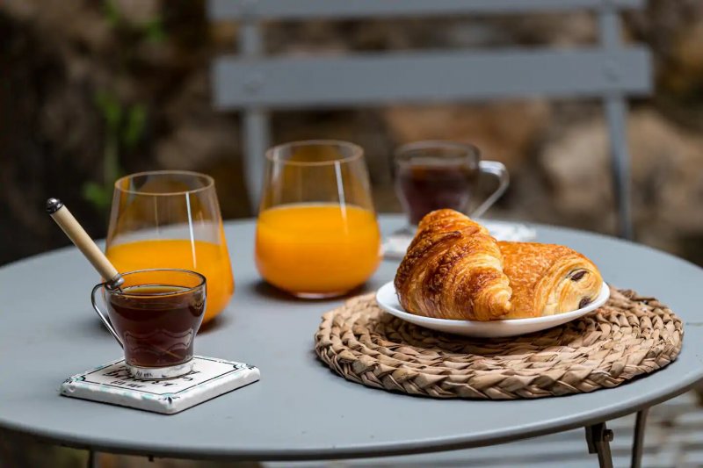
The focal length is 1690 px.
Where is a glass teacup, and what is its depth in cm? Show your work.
Position in the image: (155, 320)
Edge pixels: (154, 269), (157, 378)
Apparent size = √((157 - 154)² + (378 - 269)²) = 109 px
Physical size ≈ 7.0 cm
Depth = focal length × physical size / apparent size = 1690 × 7.0 / 109 = 108.5 cm
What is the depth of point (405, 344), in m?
1.153
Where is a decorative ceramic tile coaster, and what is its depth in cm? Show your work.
Position in the image: (160, 391)
Edge pixels: (60, 391), (258, 378)
Apparent size = √((258 - 60)² + (391 - 378)²) = 198 px
Physical size ≈ 12.7 cm
Depth = focal length × physical size / apparent size = 1690 × 12.7 / 198 = 108.4 cm
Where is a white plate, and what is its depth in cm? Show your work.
Position in the image: (483, 327)
Edge pixels: (380, 306), (603, 304)
Apparent size = √((603 - 380)² + (306 - 304)²) = 223 px
Physical size ≈ 14.9 cm
Depth = focal length × physical size / apparent size = 1690 × 14.9 / 223 = 112.9 cm
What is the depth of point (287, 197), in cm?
129.1
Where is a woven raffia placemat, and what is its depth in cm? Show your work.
Position in the image: (499, 359)
Edge pixels: (317, 354), (678, 349)
Apparent size = √((678 - 317)² + (354 - 349)²) = 361 px
Physical size ≈ 23.9 cm
Depth = focal length × physical size / apparent size = 1690 × 23.9 / 361 = 111.9 cm
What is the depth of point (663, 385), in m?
1.079
